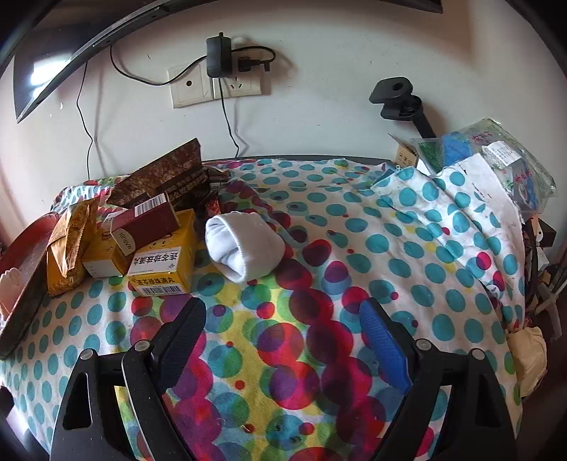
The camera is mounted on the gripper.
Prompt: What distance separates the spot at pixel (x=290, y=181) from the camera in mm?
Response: 301 mm

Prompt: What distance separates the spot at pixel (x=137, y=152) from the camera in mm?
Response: 374 mm

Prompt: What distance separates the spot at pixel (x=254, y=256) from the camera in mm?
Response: 154 mm

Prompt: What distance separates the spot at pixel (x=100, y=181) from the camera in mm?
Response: 367 mm

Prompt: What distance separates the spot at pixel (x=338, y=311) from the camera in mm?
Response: 149 mm

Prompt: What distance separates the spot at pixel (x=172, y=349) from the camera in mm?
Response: 72 mm

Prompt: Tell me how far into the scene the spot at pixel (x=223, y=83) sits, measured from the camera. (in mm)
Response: 288 mm

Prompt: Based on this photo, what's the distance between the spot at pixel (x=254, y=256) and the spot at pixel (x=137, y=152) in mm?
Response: 424 mm

